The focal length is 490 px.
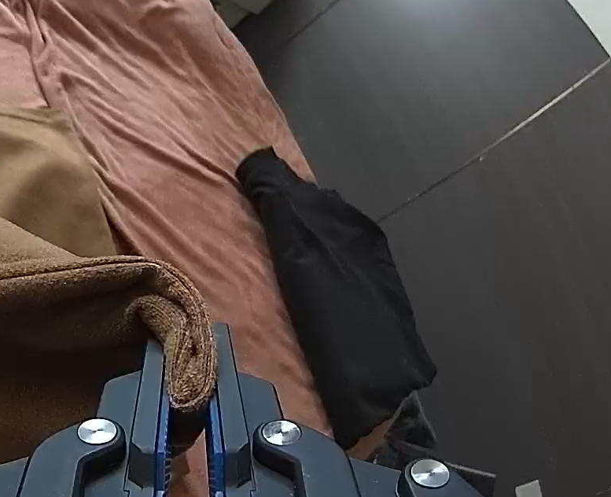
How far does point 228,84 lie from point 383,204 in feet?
2.959

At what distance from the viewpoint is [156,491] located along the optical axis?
0.224ft

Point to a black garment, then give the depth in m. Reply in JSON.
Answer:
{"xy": [337, 279], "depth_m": 0.571}

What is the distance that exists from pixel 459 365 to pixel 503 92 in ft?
2.642

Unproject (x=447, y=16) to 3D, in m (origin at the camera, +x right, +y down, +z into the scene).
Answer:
(0.480, -0.693, 1.336)

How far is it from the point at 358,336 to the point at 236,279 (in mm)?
163

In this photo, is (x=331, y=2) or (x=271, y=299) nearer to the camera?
(x=271, y=299)

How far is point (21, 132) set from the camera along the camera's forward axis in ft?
1.052

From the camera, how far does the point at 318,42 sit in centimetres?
152.7

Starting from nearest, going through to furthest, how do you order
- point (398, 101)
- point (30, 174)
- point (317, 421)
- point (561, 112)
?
point (30, 174) → point (317, 421) → point (561, 112) → point (398, 101)

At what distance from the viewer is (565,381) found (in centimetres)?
125.5

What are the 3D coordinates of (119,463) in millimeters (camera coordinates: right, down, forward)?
(-29, 37, 71)

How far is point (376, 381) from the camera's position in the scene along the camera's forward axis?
0.522 metres

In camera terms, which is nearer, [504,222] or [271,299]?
[271,299]

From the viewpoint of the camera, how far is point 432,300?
1.436 meters

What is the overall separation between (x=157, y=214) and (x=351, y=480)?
382mm

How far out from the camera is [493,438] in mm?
1356

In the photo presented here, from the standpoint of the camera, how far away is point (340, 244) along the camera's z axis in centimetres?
62.4
